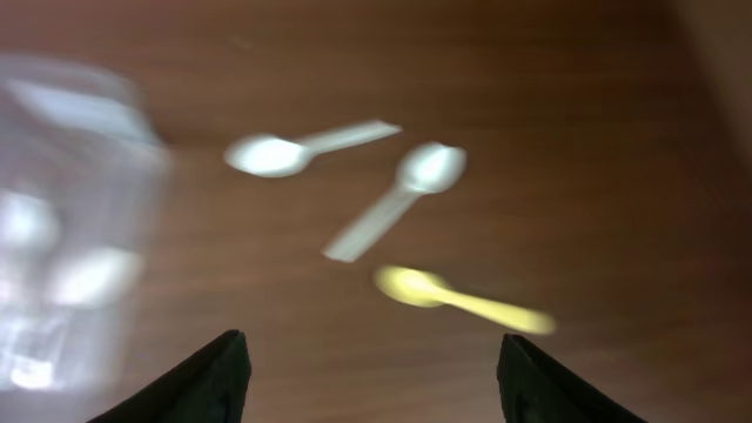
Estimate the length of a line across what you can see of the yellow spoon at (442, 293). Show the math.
Actual size ≈ 18.5 cm
Opposite edges: (376, 278), (553, 320)
Apparent size = √((553 - 376)² + (320 - 278)²) = 182 px
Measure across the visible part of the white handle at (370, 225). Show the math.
Actual size ≈ 10.5 cm
Opposite edges: (334, 259), (409, 191)
Apparent size = √((409 - 334)² + (259 - 191)²) = 101 px
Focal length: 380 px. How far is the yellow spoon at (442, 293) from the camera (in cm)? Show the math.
Depth = focal length × actual size / apparent size = 380 × 18.5 / 182 = 38.6 cm
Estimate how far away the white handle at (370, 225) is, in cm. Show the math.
Depth = focal length × actual size / apparent size = 380 × 10.5 / 101 = 39.5 cm
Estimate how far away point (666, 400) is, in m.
0.373
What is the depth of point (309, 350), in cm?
33.9
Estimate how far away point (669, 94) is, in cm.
50.5
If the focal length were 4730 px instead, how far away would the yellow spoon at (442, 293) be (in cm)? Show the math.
Depth = focal length × actual size / apparent size = 4730 × 18.5 / 182 = 480.8 cm
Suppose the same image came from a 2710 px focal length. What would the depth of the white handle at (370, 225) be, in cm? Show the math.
Depth = focal length × actual size / apparent size = 2710 × 10.5 / 101 = 281.7 cm
